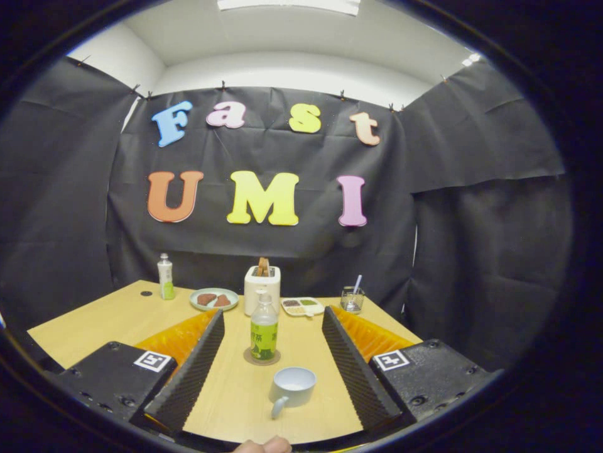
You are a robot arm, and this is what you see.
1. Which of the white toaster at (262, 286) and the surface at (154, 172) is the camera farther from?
The surface at (154, 172)
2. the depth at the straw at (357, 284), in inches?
30.6 inches
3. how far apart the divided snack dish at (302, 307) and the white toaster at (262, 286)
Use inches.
8.2 inches
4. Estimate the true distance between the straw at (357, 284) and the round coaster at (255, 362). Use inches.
21.2 inches
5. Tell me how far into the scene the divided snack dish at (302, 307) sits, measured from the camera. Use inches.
28.1 inches
